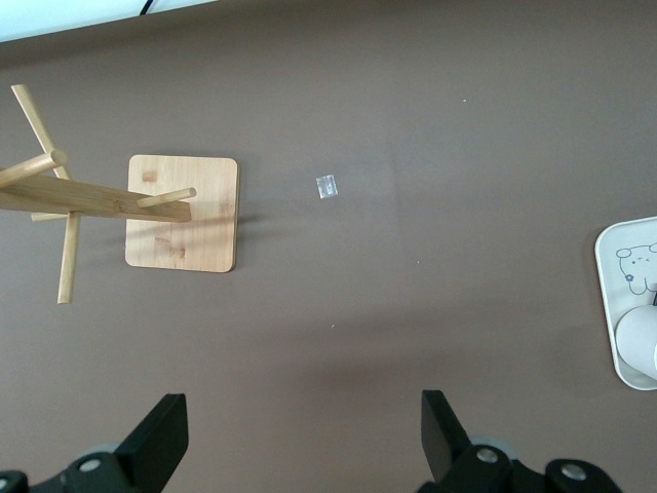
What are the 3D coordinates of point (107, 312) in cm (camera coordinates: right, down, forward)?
(-33.1, 9.1, 58.3)

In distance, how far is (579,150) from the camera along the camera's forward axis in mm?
514

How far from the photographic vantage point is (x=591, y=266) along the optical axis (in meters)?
0.517

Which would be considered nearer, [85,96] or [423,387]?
[423,387]

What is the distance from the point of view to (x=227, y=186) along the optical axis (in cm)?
55.1

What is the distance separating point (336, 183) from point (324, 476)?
1.348 ft

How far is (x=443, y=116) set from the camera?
52.9cm

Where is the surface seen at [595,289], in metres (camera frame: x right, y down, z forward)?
(0.346, 0.050, 0.517)

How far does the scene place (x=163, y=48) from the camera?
0.564 metres

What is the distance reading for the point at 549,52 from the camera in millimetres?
514

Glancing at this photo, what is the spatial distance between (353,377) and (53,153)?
0.440m

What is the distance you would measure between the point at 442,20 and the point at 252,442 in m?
0.640

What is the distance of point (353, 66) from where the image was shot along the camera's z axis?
0.539 m

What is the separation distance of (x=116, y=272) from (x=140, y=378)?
0.159 metres

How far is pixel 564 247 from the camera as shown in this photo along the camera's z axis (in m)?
0.519

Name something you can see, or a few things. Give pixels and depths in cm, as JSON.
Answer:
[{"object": "cup", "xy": [639, 345], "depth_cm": 49.4}, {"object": "small scrap", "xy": [325, 186], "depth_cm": 54.6}]

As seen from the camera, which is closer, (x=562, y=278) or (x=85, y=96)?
(x=562, y=278)
